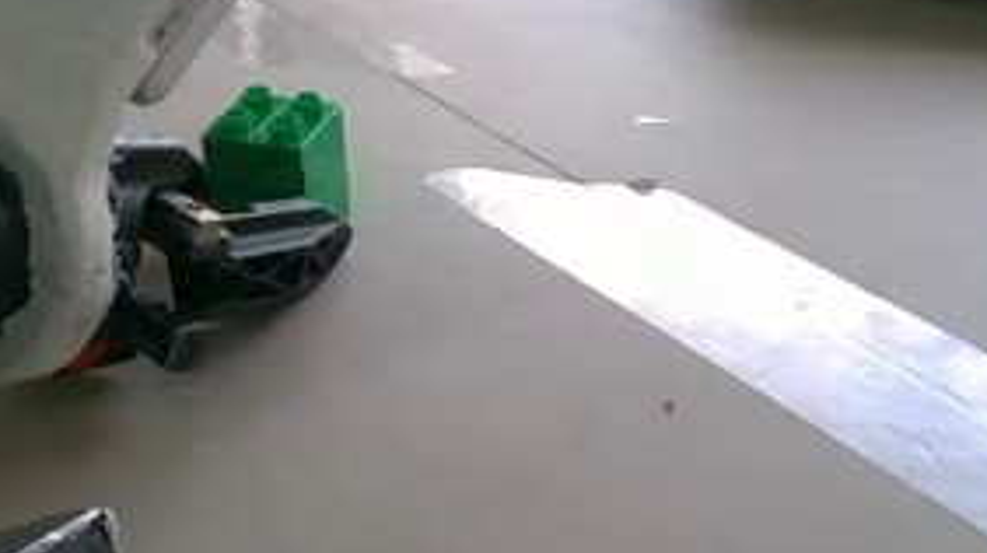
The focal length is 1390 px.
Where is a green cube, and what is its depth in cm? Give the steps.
Location: (274, 148)
Endpoints: (203, 143), (343, 155)
Span in the image = √((343 − 203)² + (155 − 143)²) = 141 px
Actual span ≈ 4.0 cm
Depth = focal length × actual span / span in the image = 1390 × 4.0 / 141 = 39.4 cm
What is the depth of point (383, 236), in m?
0.411
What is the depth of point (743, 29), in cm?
53.7
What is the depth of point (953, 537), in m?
0.294
